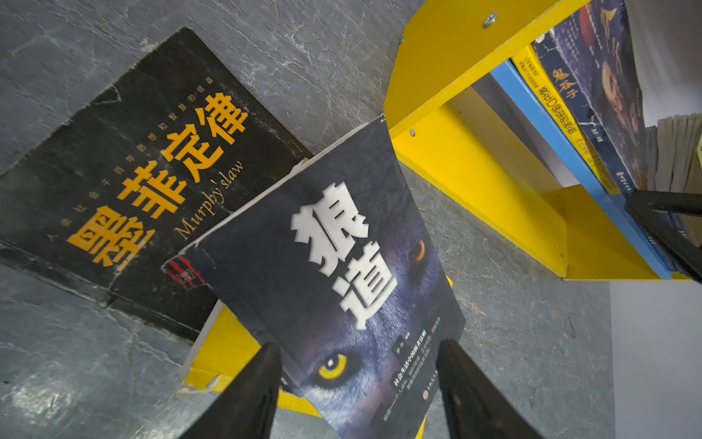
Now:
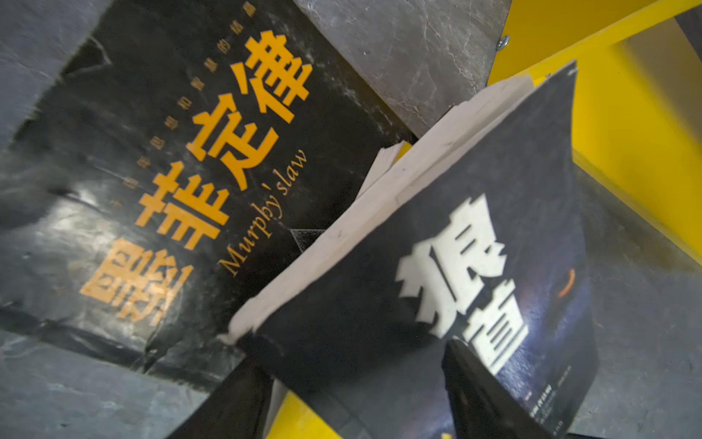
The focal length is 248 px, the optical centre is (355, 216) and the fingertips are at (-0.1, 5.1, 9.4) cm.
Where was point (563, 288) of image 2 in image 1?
[418, 254]
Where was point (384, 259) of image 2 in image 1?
[281, 213]
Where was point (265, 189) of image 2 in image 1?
[212, 183]
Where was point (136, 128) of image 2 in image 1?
[129, 137]
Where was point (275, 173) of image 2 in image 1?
[220, 174]
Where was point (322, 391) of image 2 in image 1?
[242, 302]
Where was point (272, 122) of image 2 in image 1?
[220, 143]
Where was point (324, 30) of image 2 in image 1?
[258, 97]
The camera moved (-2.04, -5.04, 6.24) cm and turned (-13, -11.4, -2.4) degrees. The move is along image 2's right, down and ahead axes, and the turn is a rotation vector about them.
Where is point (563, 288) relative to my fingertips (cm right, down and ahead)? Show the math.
Match in image 1: (418, 254)
Lens distortion: small
With the camera's turn undone = (418, 254) rotated by (13, 11.4, 2.4) degrees = (473, 202)
Parallax in x = 473 − 563 = -90 px
Pixels from centre = 473 − 355 = 118 px
Depth = (focal length × move right − pixels from centre × move ahead) ÷ parallax = (248 × (-2.04) − 118 × 6.24) ÷ (-90) = (-505.92 − 736.32) ÷ (-90) = -1242.24 ÷ (-90) = 13.8 cm
Right of the camera ≈ 11.6 cm
Down from the camera ≈ 3.8 cm
Offset = (right, down, depth) − fingertips = (11.6, 3.8, 13.8) − (-0.1, 5.1, 9.4) = (11.7, -1.3, 4.4) cm
Between the fingers? no
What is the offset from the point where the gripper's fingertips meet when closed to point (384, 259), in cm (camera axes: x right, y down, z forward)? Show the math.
Match in image 1: (281, 213)
Lens distortion: small
With the camera's turn undone = (281, 213) rotated by (13, 11.4, 2.4) degrees = (333, 155)
Parallax in y = 155 − 259 = -104 px
Pixels from centre = 155 − 216 = -61 px
Depth = (focal length × move down − pixels from centre × move ahead) ÷ parallax = (248 × (-5.04) − (-61) × 6.24) ÷ (-104) = (-1249.92 − (-380.64)) ÷ (-104) = -869.28 ÷ (-104) = 8.4 cm
Right of the camera = (x − centre x) × depth ÷ focal length = (384 − 355) × 8.4 ÷ 248 = 1.0 cm
Down from the camera = (y − centre y) × depth ÷ focal length = (259 − 216) × 8.4 ÷ 248 = 1.5 cm
Offset = (right, down, depth) − fingertips = (1.0, 1.5, 8.4) − (-0.1, 5.1, 9.4) = (1.1, -3.6, -1.0) cm
Between the fingers? no
